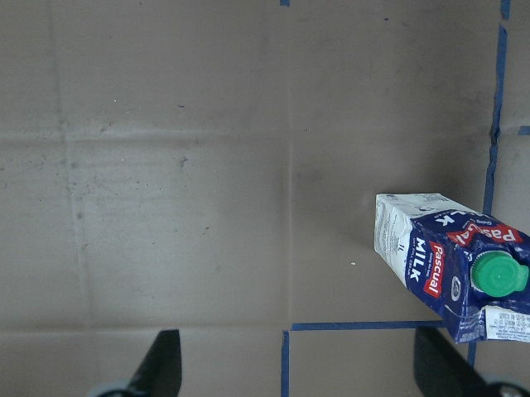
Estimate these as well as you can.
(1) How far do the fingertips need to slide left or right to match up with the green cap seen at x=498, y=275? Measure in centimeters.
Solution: right: 14.7
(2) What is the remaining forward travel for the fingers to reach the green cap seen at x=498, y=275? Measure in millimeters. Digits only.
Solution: 106
